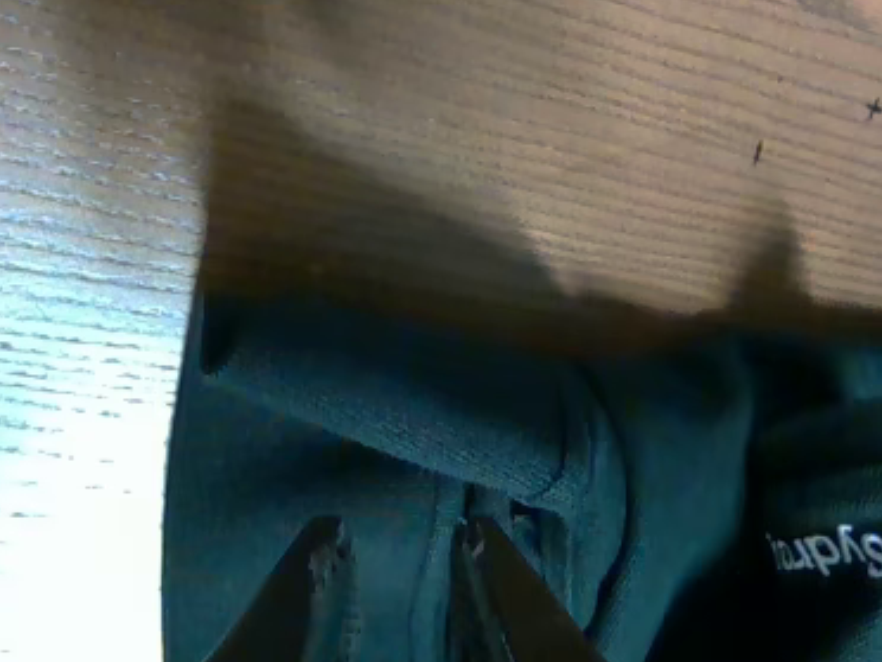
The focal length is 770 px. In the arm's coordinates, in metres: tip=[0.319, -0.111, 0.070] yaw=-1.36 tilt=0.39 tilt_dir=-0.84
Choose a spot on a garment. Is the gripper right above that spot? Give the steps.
Garment: at (821, 520)
Going straight down, the gripper lands at: (302, 389)
Gap right in the picture ≈ 0.113 m
Gap up in the picture ≈ -0.040 m
Picture right, in the arm's axes = (cos(yaw), sin(yaw)) = (cos(-1.36), sin(-1.36)) = (0.209, -0.978)
Picture up, in the arm's axes = (-sin(yaw), cos(yaw)) = (0.978, 0.209)
Move = gap right × picture right + gap up × picture up = 0.113 × (0.209, -0.978) + (-0.040) × (0.978, 0.209) = (-0.016, -0.119) m
New position = tip + move = (0.319, -0.111) + (-0.016, -0.119) = (0.303, -0.230) m
Distance to move = √((-0.016)² + (-0.119)²) = 0.120 m
Lined up (within 0.02 m)? 0.120 ≥ 0.02, so no
